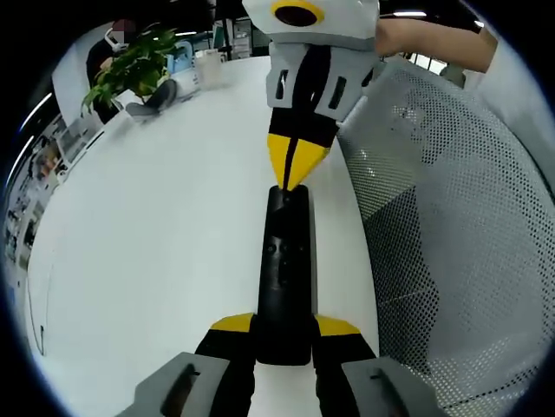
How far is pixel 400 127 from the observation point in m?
0.170

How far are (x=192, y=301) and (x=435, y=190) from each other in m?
0.254

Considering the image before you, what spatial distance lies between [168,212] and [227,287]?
0.114 meters

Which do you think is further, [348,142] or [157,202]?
[348,142]

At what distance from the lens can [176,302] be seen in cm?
12.6

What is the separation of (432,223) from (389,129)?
0.127 m

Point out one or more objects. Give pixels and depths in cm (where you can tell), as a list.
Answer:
- white table (155, 226): 16.5 cm
- long black remote (284, 268): 12.5 cm
- potted plant (130, 64)

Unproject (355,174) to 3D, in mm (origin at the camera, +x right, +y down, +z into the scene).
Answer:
(90, -70, 230)

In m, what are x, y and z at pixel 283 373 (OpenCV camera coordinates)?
(-0.004, 0.107, 0.102)

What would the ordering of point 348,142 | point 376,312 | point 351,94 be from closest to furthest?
point 351,94 < point 376,312 < point 348,142

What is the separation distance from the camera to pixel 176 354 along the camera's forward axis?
10.2cm

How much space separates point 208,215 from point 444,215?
0.787ft

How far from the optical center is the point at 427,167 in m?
0.150

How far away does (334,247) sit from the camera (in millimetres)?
155

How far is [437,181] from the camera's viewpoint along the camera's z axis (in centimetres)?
14.1

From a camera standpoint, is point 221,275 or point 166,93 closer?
point 221,275

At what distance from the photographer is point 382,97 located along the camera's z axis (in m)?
0.178

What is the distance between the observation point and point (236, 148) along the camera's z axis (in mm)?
229
